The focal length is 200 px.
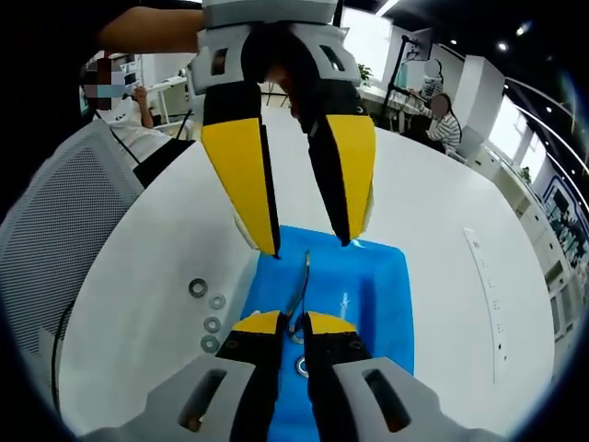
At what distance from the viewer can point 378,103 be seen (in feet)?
5.544

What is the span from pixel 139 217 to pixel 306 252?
9.22 inches

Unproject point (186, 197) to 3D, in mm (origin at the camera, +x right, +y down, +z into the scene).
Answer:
(-155, -39, 244)

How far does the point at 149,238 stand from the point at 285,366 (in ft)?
0.677

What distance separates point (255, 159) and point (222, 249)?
0.519 ft

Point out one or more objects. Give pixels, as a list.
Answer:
- thin metal tweezers (306, 276)

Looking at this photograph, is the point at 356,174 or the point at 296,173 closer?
the point at 356,174

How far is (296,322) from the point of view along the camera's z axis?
15.1cm

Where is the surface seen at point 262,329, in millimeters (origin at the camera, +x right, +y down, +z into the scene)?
(-16, 50, 84)

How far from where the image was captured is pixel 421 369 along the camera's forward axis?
4.85 inches

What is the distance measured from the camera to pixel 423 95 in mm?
1205

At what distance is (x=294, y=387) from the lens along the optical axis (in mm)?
115

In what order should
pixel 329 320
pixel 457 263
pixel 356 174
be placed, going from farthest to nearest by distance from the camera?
pixel 457 263 → pixel 329 320 → pixel 356 174

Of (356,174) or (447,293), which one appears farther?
(447,293)

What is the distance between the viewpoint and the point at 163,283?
0.159 meters

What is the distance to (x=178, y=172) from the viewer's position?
11.05 inches

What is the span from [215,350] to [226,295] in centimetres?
5.4

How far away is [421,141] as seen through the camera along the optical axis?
1548mm
